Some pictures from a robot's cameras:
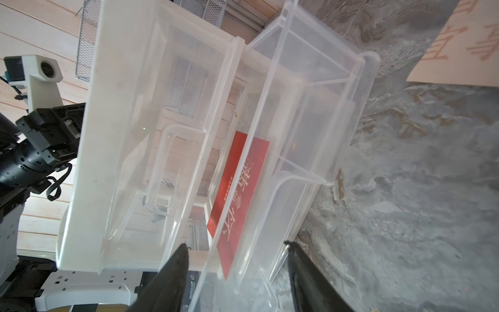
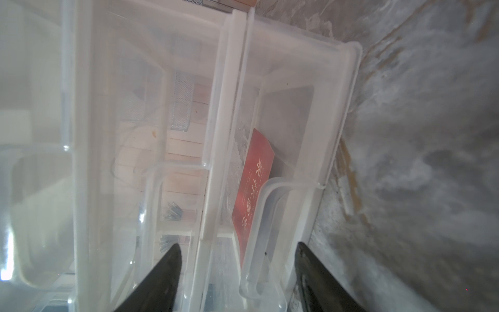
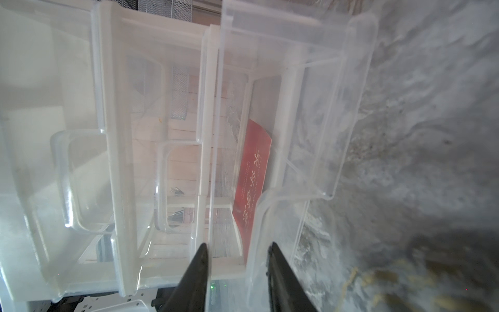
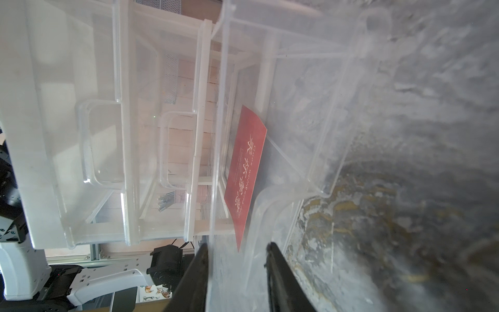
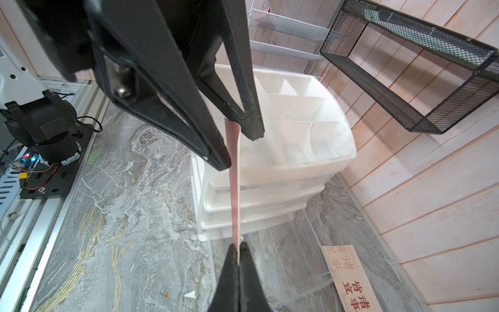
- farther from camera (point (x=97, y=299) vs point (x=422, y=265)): point (x=422, y=265)
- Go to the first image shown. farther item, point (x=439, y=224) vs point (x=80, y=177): point (x=80, y=177)
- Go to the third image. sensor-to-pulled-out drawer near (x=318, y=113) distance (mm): 115
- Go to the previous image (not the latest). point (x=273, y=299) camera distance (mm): 77
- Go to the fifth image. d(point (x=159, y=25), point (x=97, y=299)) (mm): 383
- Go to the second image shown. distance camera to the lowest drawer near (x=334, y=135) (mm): 107
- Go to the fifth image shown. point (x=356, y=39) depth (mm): 515
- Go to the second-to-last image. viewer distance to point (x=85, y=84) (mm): 169
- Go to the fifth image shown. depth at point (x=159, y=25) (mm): 62
